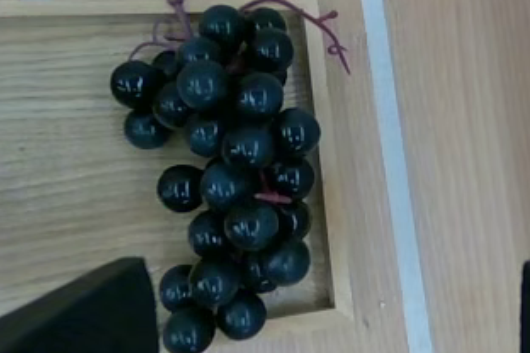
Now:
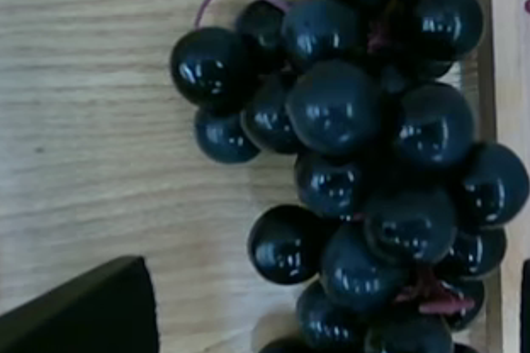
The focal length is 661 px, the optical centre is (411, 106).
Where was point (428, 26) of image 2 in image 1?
[262, 52]
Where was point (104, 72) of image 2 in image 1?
[67, 100]
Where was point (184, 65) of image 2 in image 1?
[119, 80]
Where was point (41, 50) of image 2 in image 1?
[28, 87]
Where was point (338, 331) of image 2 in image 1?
[214, 239]
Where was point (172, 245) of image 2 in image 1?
[108, 210]
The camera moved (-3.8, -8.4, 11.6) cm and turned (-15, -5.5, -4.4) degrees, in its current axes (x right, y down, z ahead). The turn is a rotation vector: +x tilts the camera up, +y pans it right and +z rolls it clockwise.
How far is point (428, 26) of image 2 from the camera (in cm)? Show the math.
Match in image 1: (262, 52)
Lens distortion: small
Corrected for the turn = (262, 52) rotated by (15, 5.5, 4.4) degrees = (332, -137)
Disparity in y = -137 - 26 = -163 px
Pixels from centre = -137 - 106 = -243 px
Depth = (focal length × move down - pixels from centre × move ahead) / disparity = (661 × (-8.4) - (-243) × 11.6) / (-163) = (-5552.4 - (-2818.8)) / (-163) = -2733.6 / (-163) = 16.8 cm
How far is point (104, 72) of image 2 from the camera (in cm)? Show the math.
Match in image 1: (67, 100)
Lens distortion: small
Corrected for the turn = (67, 100) rotated by (15, 5.5, 4.4) degrees = (140, -98)
Disparity in y = -98 - 72 = -170 px
Pixels from centre = -98 - 106 = -204 px
Depth = (focal length × move down - pixels from centre × move ahead) / disparity = (661 × (-8.4) - (-204) × 11.6) / (-170) = (-5552.4 - (-2366.4)) / (-170) = -3186 / (-170) = 18.7 cm
